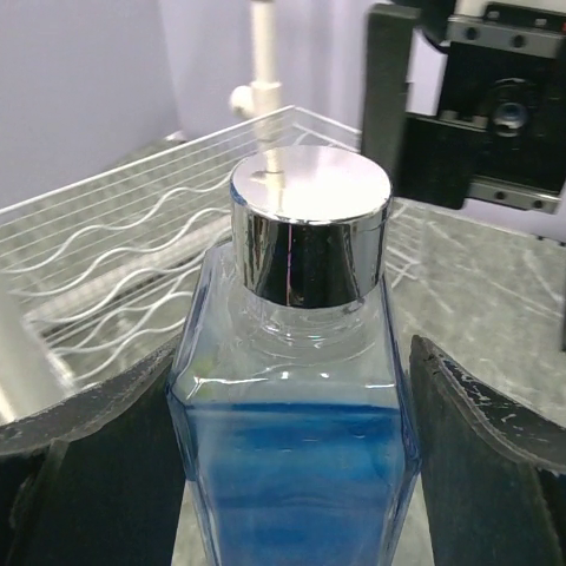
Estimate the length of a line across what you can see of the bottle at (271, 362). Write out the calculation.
Actual size ≈ 4.9 cm
Edge pixels: (171, 373), (396, 349)
Size in pixels = √((396 - 171)² + (373 - 349)²) = 226 px
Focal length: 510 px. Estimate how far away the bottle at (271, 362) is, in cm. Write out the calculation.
Depth = focal length × actual size / size in pixels = 510 × 4.9 / 226 = 11.1 cm
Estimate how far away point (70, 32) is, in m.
0.665
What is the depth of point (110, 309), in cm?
53.5
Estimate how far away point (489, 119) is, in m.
0.244
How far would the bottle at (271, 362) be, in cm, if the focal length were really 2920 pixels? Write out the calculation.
Depth = focal length × actual size / size in pixels = 2920 × 4.9 / 226 = 63.3 cm
